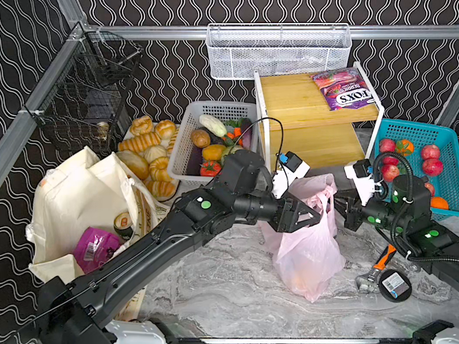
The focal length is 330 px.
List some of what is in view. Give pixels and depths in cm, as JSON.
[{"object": "orange fruit", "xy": [439, 202], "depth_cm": 96.4}, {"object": "red apple", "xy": [432, 167], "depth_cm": 105.6}, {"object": "orange box cutter", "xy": [382, 261], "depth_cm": 90.1}, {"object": "teal plastic fruit basket", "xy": [430, 152], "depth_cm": 110.2}, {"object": "purple Fox's candy bag", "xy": [343, 89], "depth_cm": 81.8}, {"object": "black round tape measure", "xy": [395, 287], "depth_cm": 84.7}]
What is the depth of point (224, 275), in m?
0.890
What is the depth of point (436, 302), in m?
0.844
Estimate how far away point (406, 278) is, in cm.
86.5
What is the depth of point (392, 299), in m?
0.835
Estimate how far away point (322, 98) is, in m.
0.834
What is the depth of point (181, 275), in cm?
88.9
